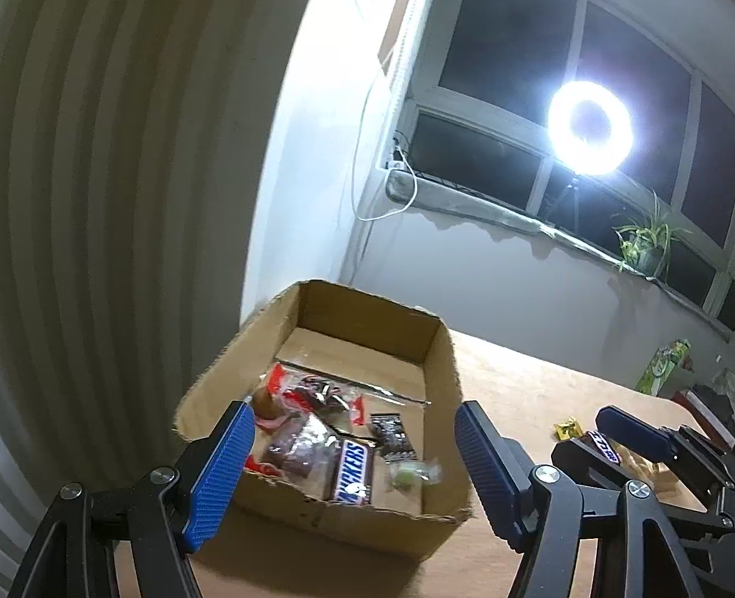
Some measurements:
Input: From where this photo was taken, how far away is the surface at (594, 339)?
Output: About 89.4 cm from the camera.
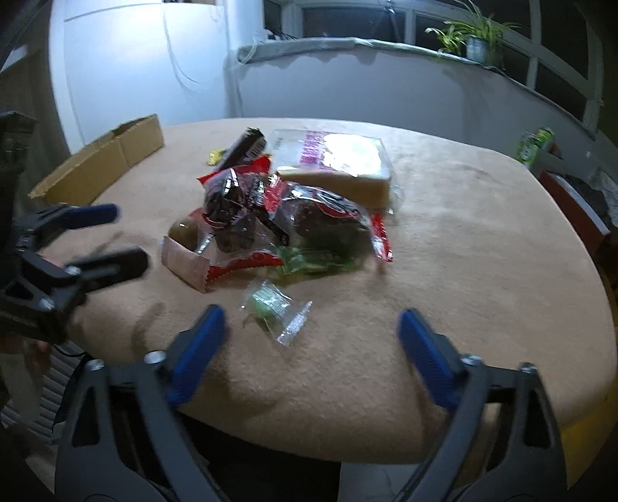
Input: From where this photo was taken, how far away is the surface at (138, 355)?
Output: About 9.9 cm from the camera.
